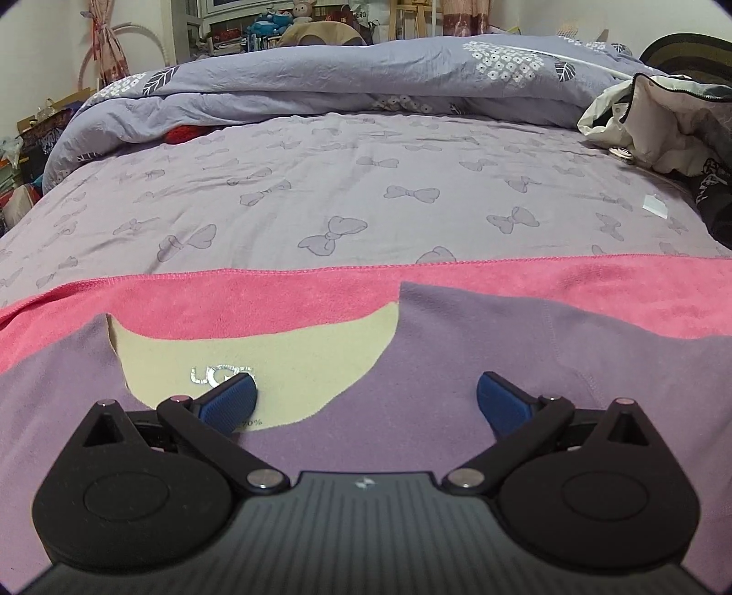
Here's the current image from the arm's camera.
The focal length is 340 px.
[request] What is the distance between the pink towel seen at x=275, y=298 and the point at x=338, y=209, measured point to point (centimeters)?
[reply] approximately 12.4 cm
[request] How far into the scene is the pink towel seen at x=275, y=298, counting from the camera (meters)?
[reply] approximately 0.189 m
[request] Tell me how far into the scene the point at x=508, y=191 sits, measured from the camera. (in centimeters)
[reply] approximately 33.1 cm
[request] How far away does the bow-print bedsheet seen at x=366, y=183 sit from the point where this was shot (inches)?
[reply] approximately 13.0 in
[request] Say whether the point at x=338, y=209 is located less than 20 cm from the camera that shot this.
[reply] no
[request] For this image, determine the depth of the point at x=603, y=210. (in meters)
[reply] approximately 0.320 m
